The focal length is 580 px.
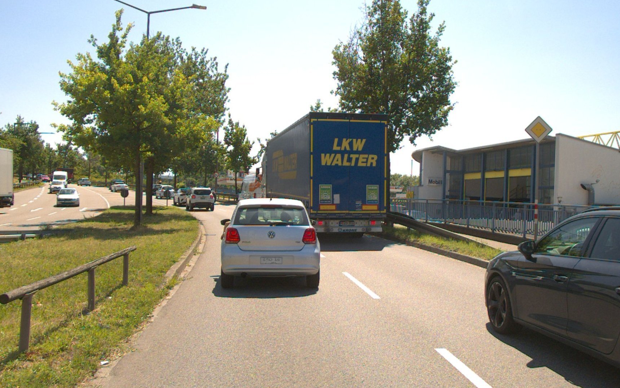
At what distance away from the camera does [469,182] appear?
4945 cm

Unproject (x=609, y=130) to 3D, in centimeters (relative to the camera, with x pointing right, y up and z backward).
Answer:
(2011, 403, -3896)

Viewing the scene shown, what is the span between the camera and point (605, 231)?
5260 mm

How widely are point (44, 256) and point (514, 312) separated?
1061 centimetres

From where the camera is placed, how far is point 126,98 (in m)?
20.7

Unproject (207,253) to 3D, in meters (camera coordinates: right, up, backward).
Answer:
(-2.69, -1.49, -15.35)

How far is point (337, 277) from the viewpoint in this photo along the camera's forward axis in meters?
11.2

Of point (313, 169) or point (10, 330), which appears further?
point (313, 169)

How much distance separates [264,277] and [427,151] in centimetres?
4202

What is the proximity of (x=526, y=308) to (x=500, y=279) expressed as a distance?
708 mm

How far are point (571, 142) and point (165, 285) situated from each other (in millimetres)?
33242

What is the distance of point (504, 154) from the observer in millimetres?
42023

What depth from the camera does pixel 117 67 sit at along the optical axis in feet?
73.0

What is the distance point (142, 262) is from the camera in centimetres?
1195

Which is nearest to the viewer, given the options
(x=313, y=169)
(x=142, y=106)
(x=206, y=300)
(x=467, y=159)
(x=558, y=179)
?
(x=206, y=300)

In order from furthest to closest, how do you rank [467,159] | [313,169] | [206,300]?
[467,159], [313,169], [206,300]

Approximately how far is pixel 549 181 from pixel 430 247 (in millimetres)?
24028

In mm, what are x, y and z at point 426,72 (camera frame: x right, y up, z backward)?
(4712, 4699, -23613)

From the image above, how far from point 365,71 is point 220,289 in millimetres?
16126

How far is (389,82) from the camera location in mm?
22293

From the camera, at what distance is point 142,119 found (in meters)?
20.5

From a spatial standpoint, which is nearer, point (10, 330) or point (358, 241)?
point (10, 330)

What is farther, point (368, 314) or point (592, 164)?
point (592, 164)
